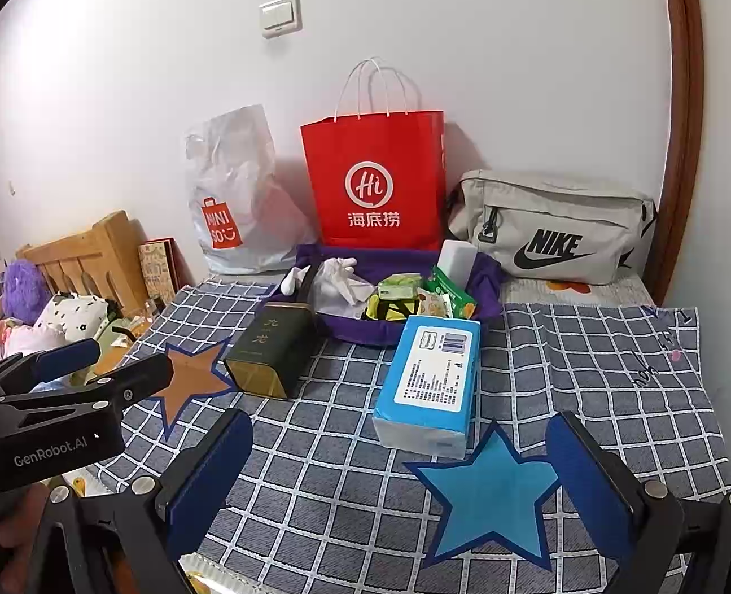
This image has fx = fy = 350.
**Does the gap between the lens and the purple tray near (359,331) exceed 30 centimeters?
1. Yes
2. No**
1.

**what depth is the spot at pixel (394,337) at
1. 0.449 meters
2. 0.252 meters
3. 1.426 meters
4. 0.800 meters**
1.

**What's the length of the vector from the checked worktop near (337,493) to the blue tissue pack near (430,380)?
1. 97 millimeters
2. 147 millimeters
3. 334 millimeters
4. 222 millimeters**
2.

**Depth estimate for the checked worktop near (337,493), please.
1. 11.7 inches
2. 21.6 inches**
1.

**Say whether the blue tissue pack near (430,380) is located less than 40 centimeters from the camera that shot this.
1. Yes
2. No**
1.

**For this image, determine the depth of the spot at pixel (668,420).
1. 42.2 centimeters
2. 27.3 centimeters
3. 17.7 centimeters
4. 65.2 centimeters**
2.

